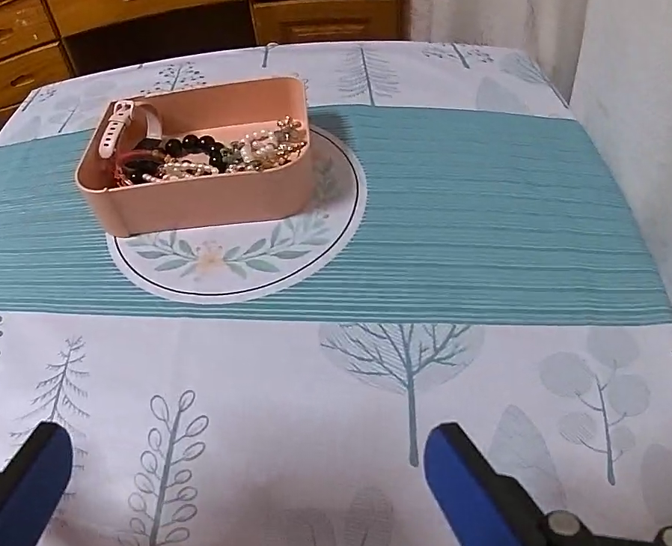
For this image, is pixel (138, 66) less than 40 inches away from the camera?
A) Yes
B) No
A
Depth to pixel (292, 226), please.
A) 34.1 inches
B) 7.7 inches
C) 12.7 inches
D) 20.8 inches
C
What's the depth of pixel (525, 93) in this frame?
A) 11.8 inches
B) 17.1 inches
B
camera to pixel (216, 237) distance pls
A) 6.5 inches
B) 24.3 inches
C) 12.5 inches
C
Let me know the depth of pixel (40, 61).
A) 37.0 inches
B) 65.9 inches
C) 117.5 inches
D) 20.7 inches
A
I'd like the distance from the camera to pixel (581, 35).
A) 10.6 inches
B) 17.4 inches
C) 6.4 inches
D) 28.7 inches
B
